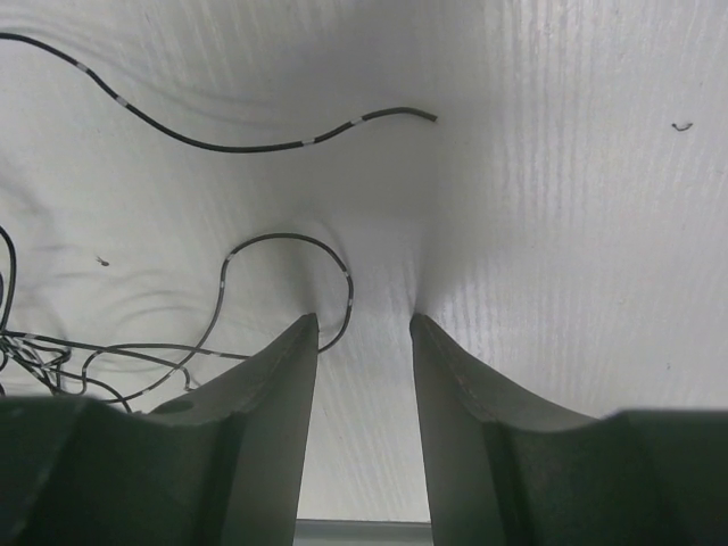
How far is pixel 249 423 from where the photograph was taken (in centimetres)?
6.7

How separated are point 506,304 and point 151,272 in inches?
4.95

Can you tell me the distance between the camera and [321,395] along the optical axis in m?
0.185

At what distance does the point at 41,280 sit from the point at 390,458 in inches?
6.41

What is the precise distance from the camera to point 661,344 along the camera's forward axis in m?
0.153

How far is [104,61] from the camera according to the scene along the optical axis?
0.120 meters

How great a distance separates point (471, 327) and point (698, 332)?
7.6 cm

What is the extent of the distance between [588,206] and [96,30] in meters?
0.144

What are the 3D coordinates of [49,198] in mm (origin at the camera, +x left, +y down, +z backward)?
(106, -24, -146)

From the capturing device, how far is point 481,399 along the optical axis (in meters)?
0.080

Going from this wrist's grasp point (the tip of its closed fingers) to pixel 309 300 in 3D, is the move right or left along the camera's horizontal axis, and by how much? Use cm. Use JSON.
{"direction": "left", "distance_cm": 2.0}

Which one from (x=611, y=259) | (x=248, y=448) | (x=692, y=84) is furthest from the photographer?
(x=611, y=259)

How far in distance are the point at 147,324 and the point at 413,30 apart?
14.2 centimetres

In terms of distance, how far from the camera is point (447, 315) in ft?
0.510

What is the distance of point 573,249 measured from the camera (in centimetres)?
13.8

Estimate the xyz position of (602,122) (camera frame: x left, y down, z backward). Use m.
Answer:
(-0.061, -0.039, -0.117)

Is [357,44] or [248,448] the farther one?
[357,44]

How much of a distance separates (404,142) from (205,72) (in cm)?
5.7

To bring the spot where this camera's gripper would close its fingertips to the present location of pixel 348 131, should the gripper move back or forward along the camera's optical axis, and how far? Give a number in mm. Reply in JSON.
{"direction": "back", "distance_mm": 25}

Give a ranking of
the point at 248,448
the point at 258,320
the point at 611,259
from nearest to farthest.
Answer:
1. the point at 248,448
2. the point at 611,259
3. the point at 258,320

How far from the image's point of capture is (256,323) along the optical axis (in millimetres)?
168

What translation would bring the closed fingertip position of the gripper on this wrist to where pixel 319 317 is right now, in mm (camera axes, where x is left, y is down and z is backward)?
(17, 0, -13)

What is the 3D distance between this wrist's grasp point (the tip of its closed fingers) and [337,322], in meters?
0.017

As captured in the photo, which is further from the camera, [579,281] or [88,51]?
[579,281]

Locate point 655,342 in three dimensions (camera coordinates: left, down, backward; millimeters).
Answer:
(-99, 25, -153)

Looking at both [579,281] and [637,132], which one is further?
[579,281]

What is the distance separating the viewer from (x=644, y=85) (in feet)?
0.365
